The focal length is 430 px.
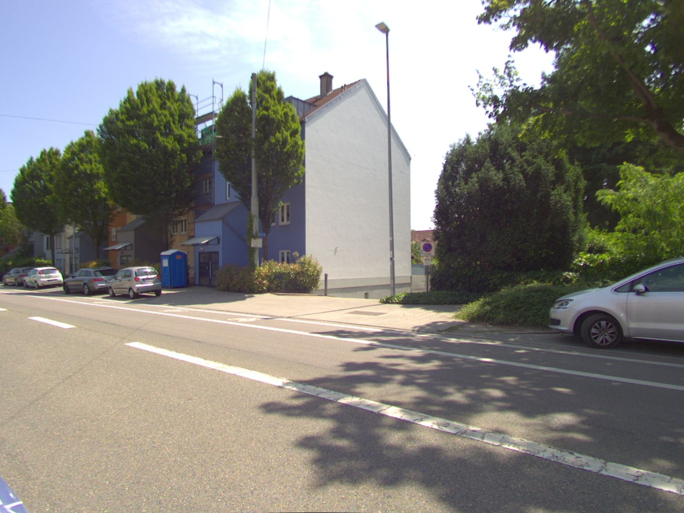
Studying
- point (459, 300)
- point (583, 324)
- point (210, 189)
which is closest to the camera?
point (583, 324)

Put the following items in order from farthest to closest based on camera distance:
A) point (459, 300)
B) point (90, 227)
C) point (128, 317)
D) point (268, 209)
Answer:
point (90, 227) > point (268, 209) > point (459, 300) > point (128, 317)

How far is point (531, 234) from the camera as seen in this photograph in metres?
14.6

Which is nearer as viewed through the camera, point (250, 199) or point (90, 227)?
point (250, 199)

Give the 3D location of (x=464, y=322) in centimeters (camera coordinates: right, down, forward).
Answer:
(311, 165, 1114)

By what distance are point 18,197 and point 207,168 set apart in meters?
23.2

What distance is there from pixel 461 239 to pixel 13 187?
43866 mm

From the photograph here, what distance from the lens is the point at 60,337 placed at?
8.24 meters

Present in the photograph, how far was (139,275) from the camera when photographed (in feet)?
66.4

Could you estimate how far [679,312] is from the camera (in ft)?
24.0

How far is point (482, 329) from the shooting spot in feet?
33.7

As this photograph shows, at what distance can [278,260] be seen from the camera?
25.0 meters

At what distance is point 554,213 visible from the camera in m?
14.4

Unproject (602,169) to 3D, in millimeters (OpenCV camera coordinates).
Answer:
(15441, -5044, 26270)

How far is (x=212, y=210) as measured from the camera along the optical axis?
2687 cm

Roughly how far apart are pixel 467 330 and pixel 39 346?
8.84 meters

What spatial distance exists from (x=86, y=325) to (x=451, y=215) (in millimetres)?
11945

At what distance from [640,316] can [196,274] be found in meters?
23.2

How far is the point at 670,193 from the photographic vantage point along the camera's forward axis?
41.3 ft

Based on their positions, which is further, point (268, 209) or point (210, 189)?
point (210, 189)

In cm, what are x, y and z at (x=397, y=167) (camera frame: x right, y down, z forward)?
(402, -629, 3144)

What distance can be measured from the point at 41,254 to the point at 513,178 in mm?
55808

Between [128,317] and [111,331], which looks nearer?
[111,331]
